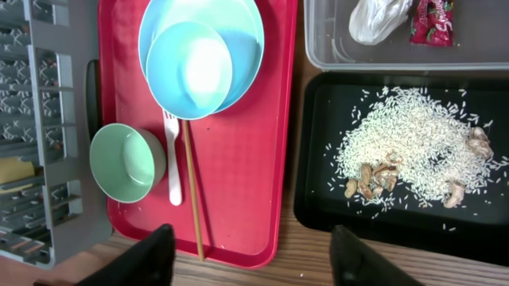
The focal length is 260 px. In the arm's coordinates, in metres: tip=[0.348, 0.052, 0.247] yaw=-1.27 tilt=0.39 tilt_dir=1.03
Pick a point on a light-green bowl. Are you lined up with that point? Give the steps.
Light-green bowl: at (128, 156)
Spot straight below the gripper: (303, 144)
Error right in the image ≈ -0.281 m
Error up in the image ≈ -0.034 m
Image right, in the arm's axes = (cos(yaw), sin(yaw)) = (cos(-1.27), sin(-1.27)) = (0.296, -0.955)
Image up, in the arm's axes = (-sin(yaw), cos(yaw)) = (0.955, 0.296)
Move = error right · image right + error up · image up = -0.281 · (0.296, -0.955) + (-0.034) · (0.955, 0.296) = (-0.116, 0.258) m
New position = tip + move = (0.348, 0.052) + (-0.116, 0.258) = (0.232, 0.310) m
Length of the move = √((-0.116)² + 0.258²) = 0.283 m
Lined up (within 0.02 m)? 0.283 ≥ 0.02, so no
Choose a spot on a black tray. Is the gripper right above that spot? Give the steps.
Black tray: at (407, 227)
Spot straight below the gripper: (303, 144)
Error right in the image ≈ 0.130 m
Error up in the image ≈ -0.099 m
Image right, in the arm's axes = (cos(yaw), sin(yaw)) = (cos(-1.27), sin(-1.27)) = (0.296, -0.955)
Image up, in the arm's axes = (-sin(yaw), cos(yaw)) = (0.955, 0.296)
Move = error right · image right + error up · image up = 0.130 · (0.296, -0.955) + (-0.099) · (0.955, 0.296) = (-0.056, -0.153) m
New position = tip + move = (0.348, 0.052) + (-0.056, -0.153) = (0.292, -0.101) m
Length of the move = √((-0.056)² + (-0.153)²) = 0.163 m
Lined up (within 0.02 m)? 0.163 ≥ 0.02, so no
